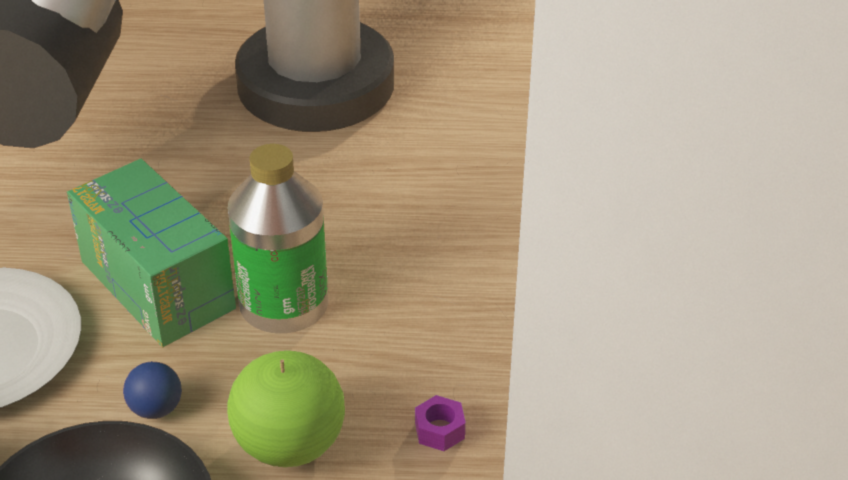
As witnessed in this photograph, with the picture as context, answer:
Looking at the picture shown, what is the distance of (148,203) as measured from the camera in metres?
1.021

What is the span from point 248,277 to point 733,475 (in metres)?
0.550

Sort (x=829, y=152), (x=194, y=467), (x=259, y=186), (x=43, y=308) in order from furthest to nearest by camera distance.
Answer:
(x=43, y=308) → (x=259, y=186) → (x=194, y=467) → (x=829, y=152)

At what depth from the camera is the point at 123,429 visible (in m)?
0.913

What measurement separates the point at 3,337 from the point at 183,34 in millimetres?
416

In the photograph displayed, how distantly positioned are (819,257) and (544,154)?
17.0 centimetres

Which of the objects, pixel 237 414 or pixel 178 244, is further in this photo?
pixel 178 244

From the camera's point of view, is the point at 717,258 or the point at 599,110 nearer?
the point at 717,258

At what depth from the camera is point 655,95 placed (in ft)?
1.548

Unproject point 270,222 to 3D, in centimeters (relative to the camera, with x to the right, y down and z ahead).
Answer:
(-10.7, -1.2, 95.7)

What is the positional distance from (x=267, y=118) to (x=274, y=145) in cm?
24.7

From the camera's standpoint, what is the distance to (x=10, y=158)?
117.7cm

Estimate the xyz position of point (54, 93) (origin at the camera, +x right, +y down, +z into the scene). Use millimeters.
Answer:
(-272, -108, 1014)

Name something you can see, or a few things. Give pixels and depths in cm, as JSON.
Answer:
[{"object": "nut", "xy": [440, 433], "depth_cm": 92.9}, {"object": "box", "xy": [153, 251], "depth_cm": 98.1}]

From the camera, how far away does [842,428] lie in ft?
1.411

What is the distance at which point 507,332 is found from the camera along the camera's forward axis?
102.4cm

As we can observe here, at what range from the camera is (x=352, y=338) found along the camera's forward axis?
101.9cm

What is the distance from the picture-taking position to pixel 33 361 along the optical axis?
99.2cm
